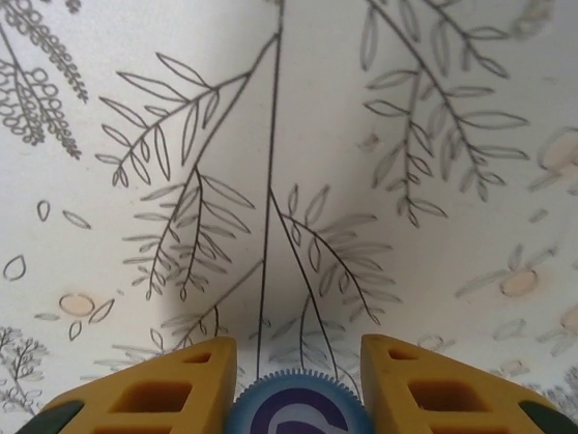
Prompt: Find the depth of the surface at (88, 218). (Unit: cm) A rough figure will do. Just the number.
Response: 7

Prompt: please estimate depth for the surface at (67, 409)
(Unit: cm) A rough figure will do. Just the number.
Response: 6

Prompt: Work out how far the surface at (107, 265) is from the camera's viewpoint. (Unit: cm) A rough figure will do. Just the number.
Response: 8

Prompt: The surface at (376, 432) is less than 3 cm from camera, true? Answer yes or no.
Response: no

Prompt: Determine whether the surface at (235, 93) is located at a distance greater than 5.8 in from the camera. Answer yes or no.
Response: no

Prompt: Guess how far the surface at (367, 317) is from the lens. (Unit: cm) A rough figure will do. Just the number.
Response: 9

